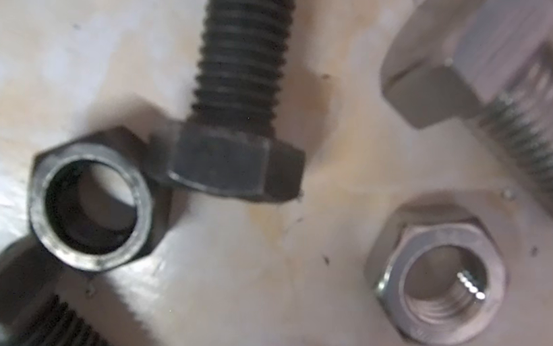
What is the depth value of the spot at pixel x=314, y=53 (cm)? Return JSON.
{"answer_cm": 8.0}

Tell me the distance from the camera to the spot at pixel x=211, y=251. I need it in cm. Return JSON.
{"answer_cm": 8.6}

Need depth of the spot at pixel x=94, y=90 from the camera. I need it in cm. Return JSON.
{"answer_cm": 8.2}

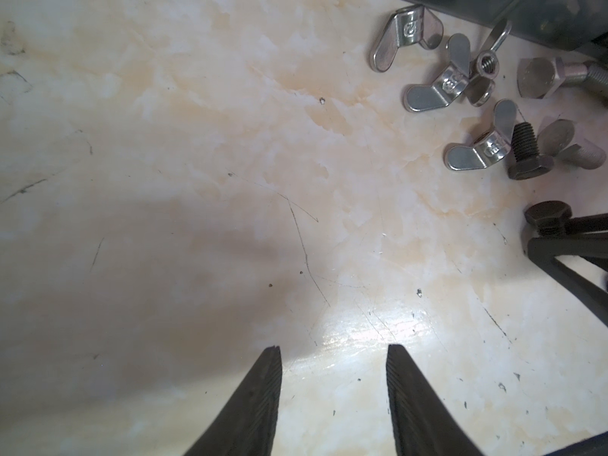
What is the depth value of the marble-patterned table near x=160, y=158 (cm)? Return JSON.
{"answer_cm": 13.3}

Tell me the distance from the camera to the spot at pixel x=394, y=242. I need it in cm. Return JSON.
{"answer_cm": 15.3}

Need depth of the spot at pixel x=224, y=385 from the camera. I need it in cm. Return JSON.
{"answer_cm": 13.7}

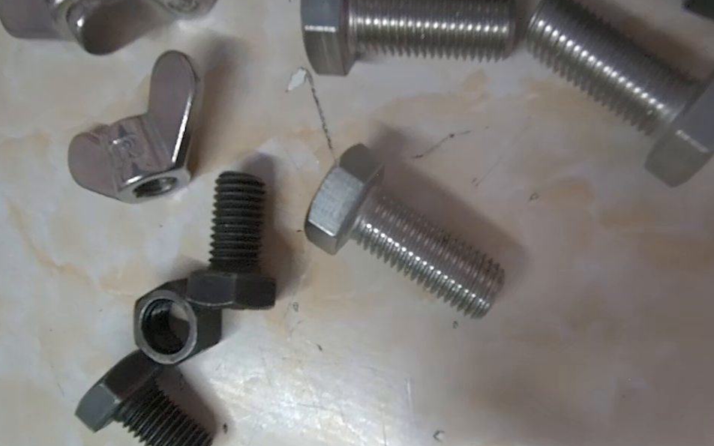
What is the depth value of the spot at pixel x=504, y=357 (cm)? Return JSON.
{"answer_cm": 13.4}

Tell me the distance from the camera to the spot at pixel x=49, y=295. I need it in cm. Return JSON.
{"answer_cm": 17.5}

Need depth of the spot at pixel x=193, y=111 from the camera. I need it in cm. Return JSON.
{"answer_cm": 14.3}

